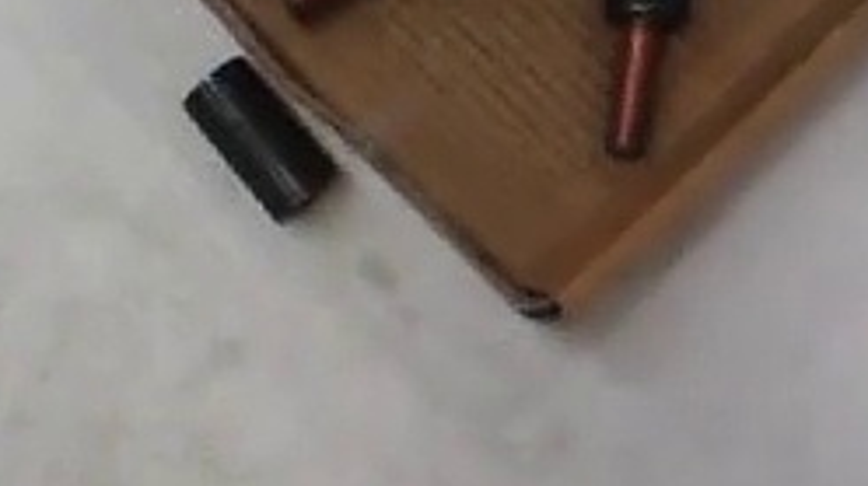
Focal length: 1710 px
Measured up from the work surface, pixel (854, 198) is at 0 mm.
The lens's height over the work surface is 374 mm.
